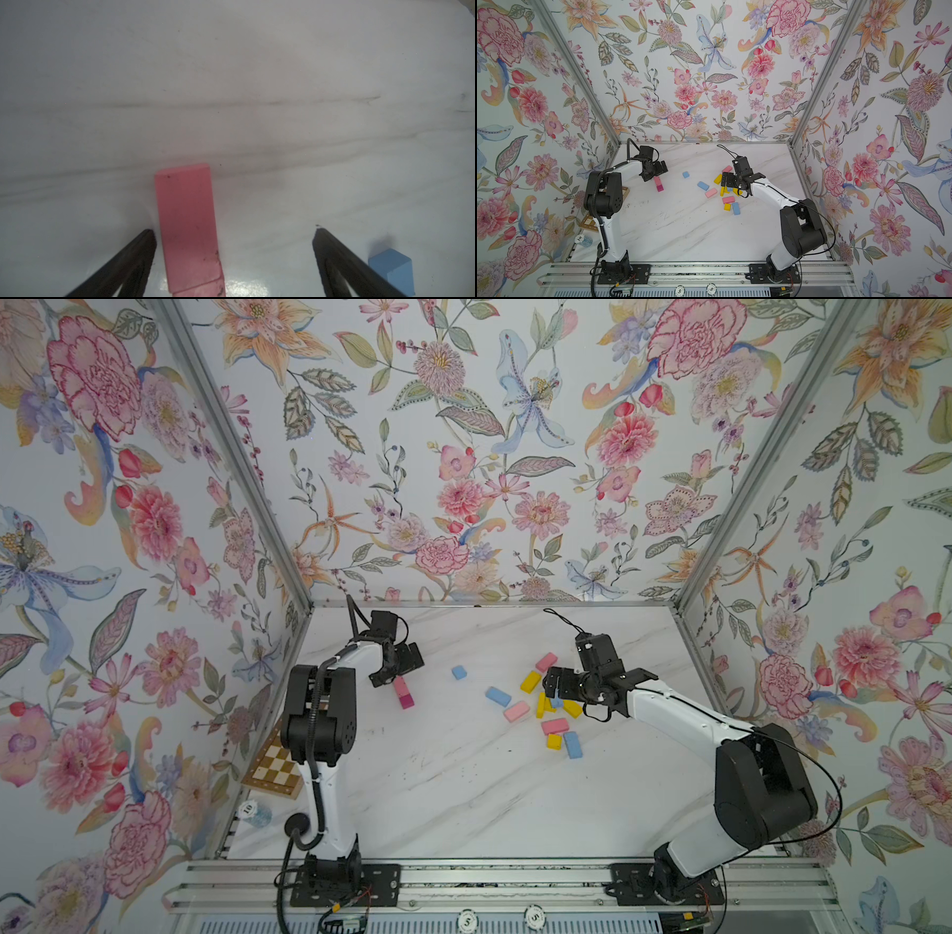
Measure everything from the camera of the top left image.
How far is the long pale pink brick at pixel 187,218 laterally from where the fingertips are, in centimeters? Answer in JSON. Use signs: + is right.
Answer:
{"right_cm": -2.6}
